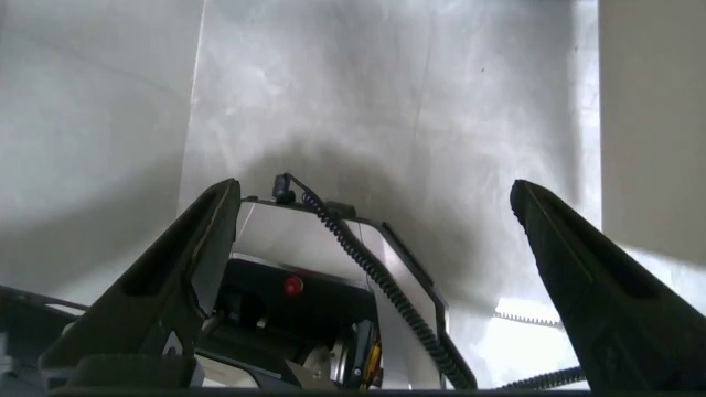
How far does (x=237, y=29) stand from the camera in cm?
87.3

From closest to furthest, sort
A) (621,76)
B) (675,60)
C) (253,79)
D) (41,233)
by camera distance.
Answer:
(675,60) → (621,76) → (41,233) → (253,79)

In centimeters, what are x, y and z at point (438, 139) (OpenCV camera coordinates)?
(18.4, -12.2, 76.6)

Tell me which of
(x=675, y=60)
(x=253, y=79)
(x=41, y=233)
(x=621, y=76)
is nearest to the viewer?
(x=675, y=60)

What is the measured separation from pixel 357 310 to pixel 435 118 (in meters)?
0.433

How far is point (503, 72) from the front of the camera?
0.725m

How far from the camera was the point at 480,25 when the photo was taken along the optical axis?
2.399 feet

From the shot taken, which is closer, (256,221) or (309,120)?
(256,221)

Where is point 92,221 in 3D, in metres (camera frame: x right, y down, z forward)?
(-0.531, 0.048, 0.742)

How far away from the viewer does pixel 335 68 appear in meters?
0.817

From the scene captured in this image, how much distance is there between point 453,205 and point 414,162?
12.4cm

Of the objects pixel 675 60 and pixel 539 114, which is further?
pixel 539 114

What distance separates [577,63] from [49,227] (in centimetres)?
103.8

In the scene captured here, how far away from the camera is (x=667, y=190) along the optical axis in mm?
397

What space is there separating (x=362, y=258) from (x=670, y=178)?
37.5 centimetres

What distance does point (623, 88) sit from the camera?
1.588ft

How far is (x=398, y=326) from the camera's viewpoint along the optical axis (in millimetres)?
531

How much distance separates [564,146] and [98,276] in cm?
100.2

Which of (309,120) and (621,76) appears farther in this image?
(309,120)

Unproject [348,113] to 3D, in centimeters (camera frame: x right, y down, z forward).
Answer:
(-0.7, -19.0, 81.6)

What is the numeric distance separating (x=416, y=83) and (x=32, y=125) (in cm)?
70.2

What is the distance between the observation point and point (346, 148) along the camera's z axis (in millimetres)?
821

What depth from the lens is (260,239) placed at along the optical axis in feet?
1.937
